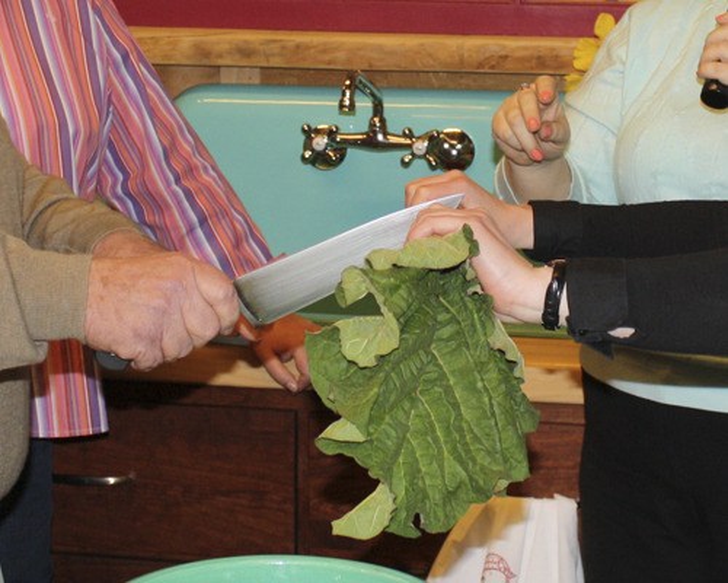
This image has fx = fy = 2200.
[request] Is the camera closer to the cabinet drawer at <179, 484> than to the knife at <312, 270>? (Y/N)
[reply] N.
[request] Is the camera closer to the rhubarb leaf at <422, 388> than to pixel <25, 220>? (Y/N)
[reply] Y.
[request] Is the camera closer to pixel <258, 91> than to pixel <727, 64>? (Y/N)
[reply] N.
